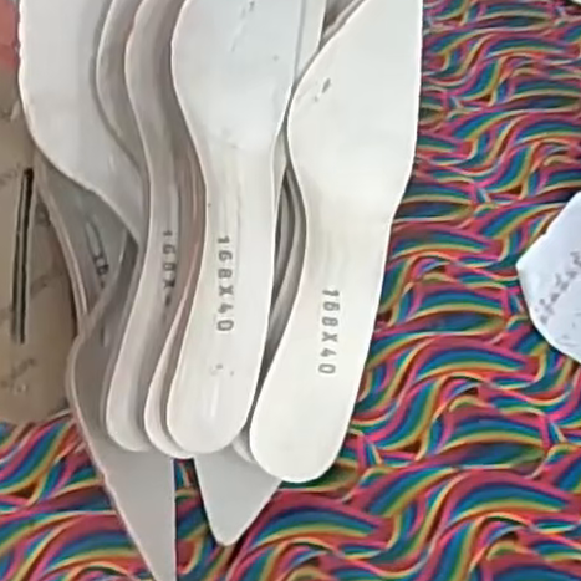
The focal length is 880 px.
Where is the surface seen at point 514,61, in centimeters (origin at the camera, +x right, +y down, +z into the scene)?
(16.0, -16.4, 62.9)

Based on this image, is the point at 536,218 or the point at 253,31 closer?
the point at 253,31

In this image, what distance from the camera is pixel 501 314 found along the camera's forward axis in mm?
511

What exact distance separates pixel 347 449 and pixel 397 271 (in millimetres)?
118

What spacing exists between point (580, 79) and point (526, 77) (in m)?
0.04

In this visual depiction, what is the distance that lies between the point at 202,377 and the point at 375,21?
0.20 meters

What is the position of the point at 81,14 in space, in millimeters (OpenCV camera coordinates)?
(-91, -120, 387)

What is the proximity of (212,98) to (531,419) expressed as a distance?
24.2cm

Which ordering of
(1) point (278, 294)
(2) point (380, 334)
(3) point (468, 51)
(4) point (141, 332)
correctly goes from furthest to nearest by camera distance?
(3) point (468, 51)
(2) point (380, 334)
(1) point (278, 294)
(4) point (141, 332)

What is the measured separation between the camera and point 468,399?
484mm

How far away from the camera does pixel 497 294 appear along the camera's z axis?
1.708 feet

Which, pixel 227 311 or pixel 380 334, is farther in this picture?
pixel 380 334

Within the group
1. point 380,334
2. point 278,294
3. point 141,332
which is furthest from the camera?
point 380,334

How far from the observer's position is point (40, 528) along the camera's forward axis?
443mm

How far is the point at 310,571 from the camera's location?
429 millimetres

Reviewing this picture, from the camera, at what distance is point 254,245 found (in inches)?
16.22

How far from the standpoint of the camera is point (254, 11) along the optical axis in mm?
399

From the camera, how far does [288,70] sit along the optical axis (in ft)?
1.41

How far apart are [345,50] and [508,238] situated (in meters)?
0.17

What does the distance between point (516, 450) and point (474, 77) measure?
0.28 metres

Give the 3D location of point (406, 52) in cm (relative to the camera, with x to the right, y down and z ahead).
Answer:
(6.0, -12.2, 45.4)

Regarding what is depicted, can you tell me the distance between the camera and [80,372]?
1.283 ft

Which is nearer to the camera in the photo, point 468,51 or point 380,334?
point 380,334
